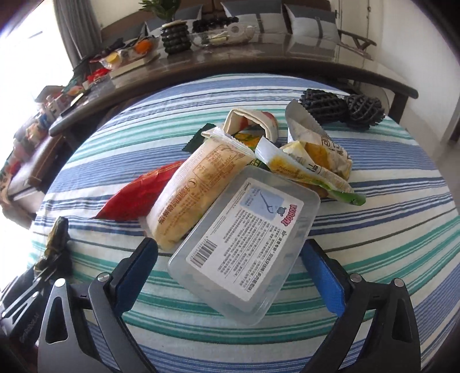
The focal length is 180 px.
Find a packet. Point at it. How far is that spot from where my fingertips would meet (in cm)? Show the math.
Where the fingertips would meet: at (229, 238), depth ≈ 12.9 cm
Packet: at (201, 178), depth ≈ 10.7 cm
Forward = object depth - fingertip depth = 10.7 - 12.9 = -2.2 cm
Right of the fingertips ≈ -1.7 cm
Down from the fingertips ≈ -4.4 cm
Total distance = √(forward² + right² + down²) = √((-2.2)² + (-1.7)² + (-4.4)²) = 5.2 cm
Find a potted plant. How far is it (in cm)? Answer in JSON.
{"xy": [178, 44], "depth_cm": 45.0}
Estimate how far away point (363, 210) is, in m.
0.119
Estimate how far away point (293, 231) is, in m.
0.091
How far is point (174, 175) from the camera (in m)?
0.111
